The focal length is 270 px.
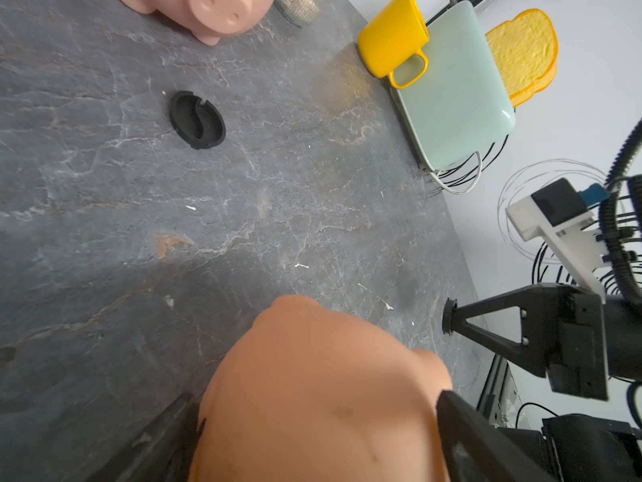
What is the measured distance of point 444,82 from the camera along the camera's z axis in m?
0.47

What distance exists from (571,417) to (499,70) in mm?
483

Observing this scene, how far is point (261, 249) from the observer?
189mm

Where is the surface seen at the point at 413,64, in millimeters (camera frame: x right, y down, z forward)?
(162, -290, 480)

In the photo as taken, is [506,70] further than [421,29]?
Yes

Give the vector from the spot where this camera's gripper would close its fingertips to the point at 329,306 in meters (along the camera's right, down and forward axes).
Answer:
(0.009, 0.001, 0.132)

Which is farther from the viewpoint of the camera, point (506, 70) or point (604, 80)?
point (604, 80)

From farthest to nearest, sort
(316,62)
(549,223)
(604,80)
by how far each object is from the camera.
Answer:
(604,80) > (316,62) > (549,223)

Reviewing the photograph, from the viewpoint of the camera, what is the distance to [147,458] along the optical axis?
0.208ft

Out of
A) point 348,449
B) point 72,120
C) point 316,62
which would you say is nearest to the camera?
point 348,449

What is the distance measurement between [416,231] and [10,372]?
43.7 cm

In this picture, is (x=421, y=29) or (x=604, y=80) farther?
(x=604, y=80)

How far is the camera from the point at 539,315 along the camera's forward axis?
0.21 m

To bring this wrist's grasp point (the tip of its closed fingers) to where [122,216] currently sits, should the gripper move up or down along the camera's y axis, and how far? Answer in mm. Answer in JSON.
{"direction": "up", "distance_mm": 63}

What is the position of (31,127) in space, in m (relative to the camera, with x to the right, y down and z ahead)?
(-0.126, -0.046, 0.114)

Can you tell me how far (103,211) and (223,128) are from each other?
9.2cm

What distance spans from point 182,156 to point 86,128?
1.81 inches

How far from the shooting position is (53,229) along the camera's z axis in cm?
11.0

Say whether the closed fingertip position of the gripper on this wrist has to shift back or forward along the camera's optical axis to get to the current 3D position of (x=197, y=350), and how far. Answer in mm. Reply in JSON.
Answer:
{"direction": "forward", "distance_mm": 44}

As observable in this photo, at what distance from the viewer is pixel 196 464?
76 millimetres

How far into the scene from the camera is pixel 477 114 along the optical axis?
0.47 metres

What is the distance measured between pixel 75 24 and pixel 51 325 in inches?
5.72

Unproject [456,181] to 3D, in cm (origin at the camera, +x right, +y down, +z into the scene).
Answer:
(32.4, -13.3, 65.2)

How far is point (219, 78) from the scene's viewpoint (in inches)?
8.16

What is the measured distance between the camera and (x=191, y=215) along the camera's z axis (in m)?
0.16

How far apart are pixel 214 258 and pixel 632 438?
0.46 metres

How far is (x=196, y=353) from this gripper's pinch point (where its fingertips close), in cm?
7.6
